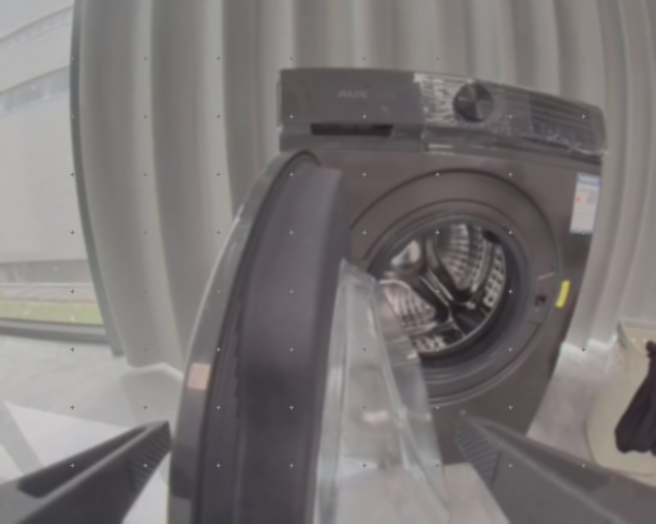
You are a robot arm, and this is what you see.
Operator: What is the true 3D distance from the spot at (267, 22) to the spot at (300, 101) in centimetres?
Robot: Estimated: 52.9 centimetres.
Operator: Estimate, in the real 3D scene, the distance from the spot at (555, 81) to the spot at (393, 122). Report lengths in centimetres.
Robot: Roughly 80.2 centimetres in a straight line.
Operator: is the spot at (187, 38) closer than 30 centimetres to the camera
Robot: No
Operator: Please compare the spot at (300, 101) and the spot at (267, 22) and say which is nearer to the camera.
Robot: The spot at (300, 101), it seems.
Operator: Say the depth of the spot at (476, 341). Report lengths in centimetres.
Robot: Roughly 59.3 centimetres from the viewpoint.
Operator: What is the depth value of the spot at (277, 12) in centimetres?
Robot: It's about 68.6 centimetres away.
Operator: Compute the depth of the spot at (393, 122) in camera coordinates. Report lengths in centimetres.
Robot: It's about 41.5 centimetres away.
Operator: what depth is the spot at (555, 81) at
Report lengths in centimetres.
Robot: That's 75.1 centimetres.
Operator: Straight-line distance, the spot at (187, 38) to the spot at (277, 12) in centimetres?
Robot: Best guess: 25.8 centimetres.
